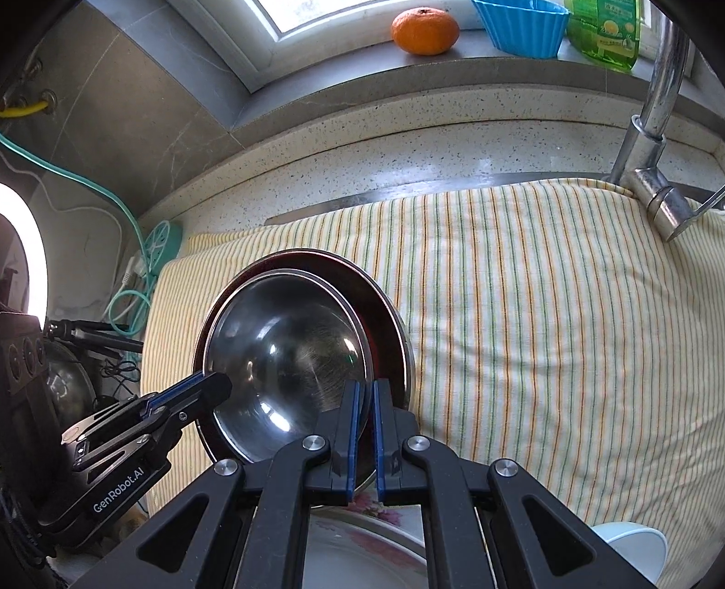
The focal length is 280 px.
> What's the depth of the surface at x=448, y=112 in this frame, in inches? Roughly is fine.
11 inches
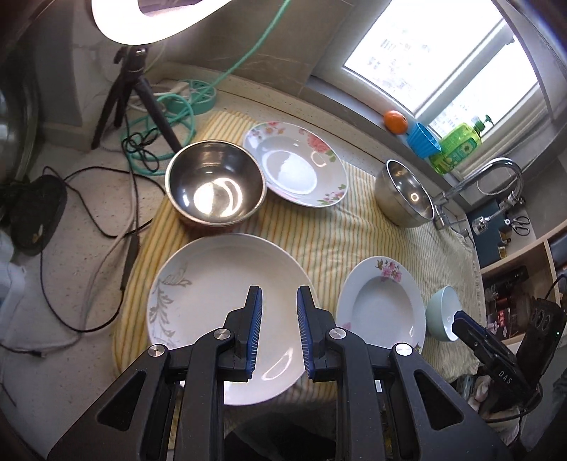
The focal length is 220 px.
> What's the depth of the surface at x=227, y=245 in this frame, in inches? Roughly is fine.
9 inches
